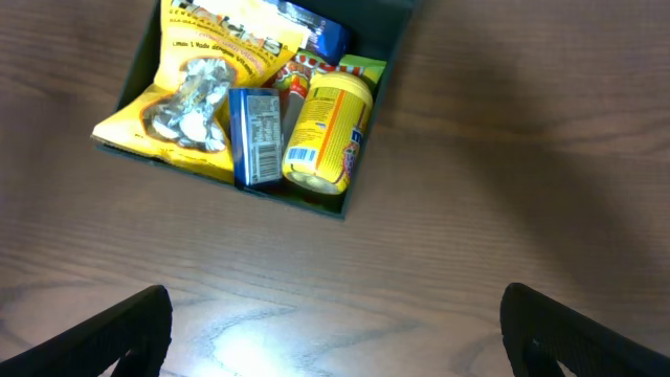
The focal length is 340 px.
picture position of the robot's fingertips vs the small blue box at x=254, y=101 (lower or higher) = Lower.
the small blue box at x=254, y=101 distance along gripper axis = 193mm.
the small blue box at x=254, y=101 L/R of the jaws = Left.
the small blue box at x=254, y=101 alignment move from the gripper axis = Left: 61mm and up: 23mm.
